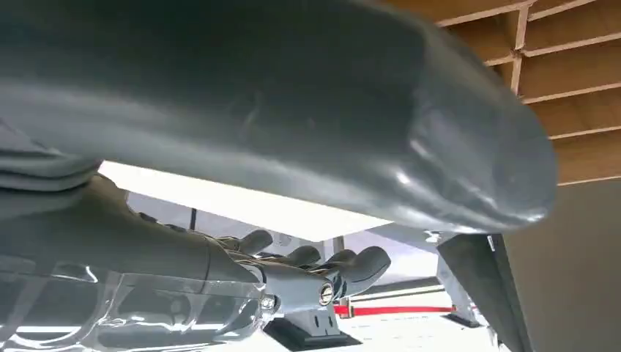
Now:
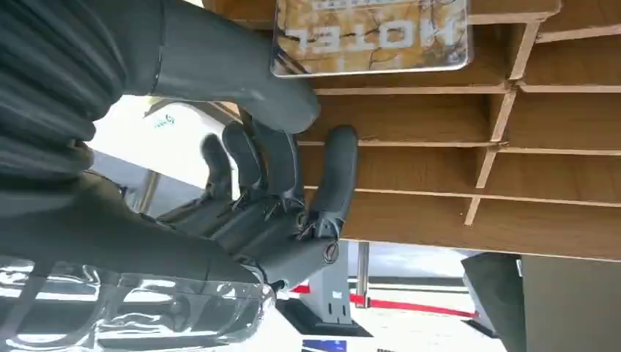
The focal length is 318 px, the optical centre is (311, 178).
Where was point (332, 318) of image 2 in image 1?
[320, 331]
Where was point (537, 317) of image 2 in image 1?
[523, 261]
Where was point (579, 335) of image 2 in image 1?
[559, 267]
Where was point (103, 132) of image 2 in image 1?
hidden
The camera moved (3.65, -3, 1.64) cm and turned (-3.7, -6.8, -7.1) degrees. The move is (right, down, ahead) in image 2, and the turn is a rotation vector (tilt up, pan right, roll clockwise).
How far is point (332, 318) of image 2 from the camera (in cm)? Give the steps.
Match in image 1: (320, 331)
Lens distortion: small
Corrected for the turn = (320, 331) rotated by (3.7, 6.8, 7.1) degrees = (340, 310)
Disparity in x = 340 - 332 = 8 px, too small to triangulate
Depth by eye ≈ 144.0 cm
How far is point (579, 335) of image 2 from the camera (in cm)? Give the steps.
Match in image 1: (559, 267)
Lens distortion: small
Corrected for the turn = (559, 267) rotated by (3.7, 6.8, 7.1) degrees = (607, 288)
Disparity in y = 288 - 335 = -47 px
Pixels from centre = 288 - 178 = 110 px
Depth = (focal length × move down - pixels from centre × move ahead) / disparity = (318 × (-3) - 110 × 1.64) / (-47) = (-954 - 180.4) / (-47) = -1134.4 / (-47) = 24.1 cm
